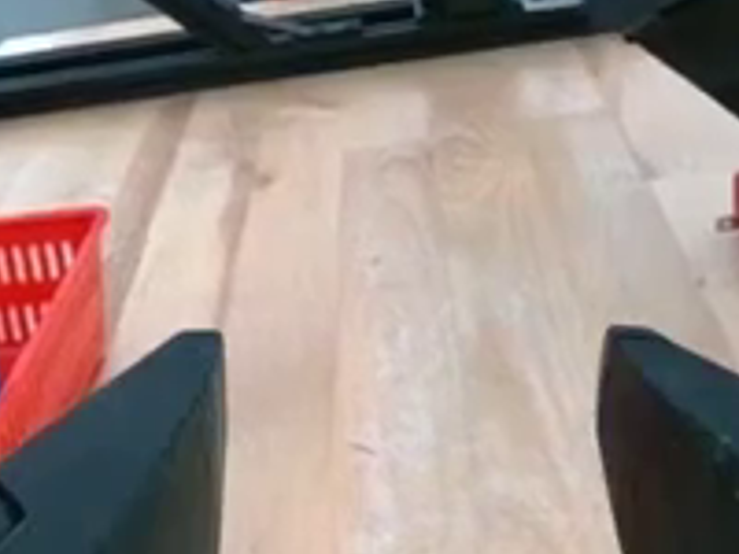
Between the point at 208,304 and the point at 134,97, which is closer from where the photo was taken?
the point at 208,304

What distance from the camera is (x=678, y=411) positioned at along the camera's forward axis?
9.0 cm

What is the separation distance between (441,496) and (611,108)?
0.304 metres

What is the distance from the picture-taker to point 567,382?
42.3 centimetres

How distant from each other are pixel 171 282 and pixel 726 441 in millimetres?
458

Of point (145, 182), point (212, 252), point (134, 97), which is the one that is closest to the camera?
point (212, 252)

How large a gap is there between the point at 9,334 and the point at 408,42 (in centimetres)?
34.1

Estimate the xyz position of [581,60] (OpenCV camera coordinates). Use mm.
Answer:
(122, -126, 693)

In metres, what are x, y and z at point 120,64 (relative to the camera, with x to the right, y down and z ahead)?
(-0.162, -0.138, 0.758)

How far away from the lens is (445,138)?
24.58 inches

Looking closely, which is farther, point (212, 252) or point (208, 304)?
point (212, 252)

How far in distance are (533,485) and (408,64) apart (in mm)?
401

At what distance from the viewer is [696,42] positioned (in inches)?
16.53

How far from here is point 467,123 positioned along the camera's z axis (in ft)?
2.083

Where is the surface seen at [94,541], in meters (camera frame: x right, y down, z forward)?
(-0.015, 0.015, 0.067)

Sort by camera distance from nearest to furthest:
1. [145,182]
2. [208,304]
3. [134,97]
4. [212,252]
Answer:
[208,304] < [212,252] < [145,182] < [134,97]

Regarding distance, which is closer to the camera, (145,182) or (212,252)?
(212,252)

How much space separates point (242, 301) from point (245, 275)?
22 millimetres

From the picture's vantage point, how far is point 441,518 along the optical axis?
0.371 meters

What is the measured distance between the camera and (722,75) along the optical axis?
0.426 meters

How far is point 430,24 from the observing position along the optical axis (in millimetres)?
727

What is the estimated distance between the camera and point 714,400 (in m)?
0.091

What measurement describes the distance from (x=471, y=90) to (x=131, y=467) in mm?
616
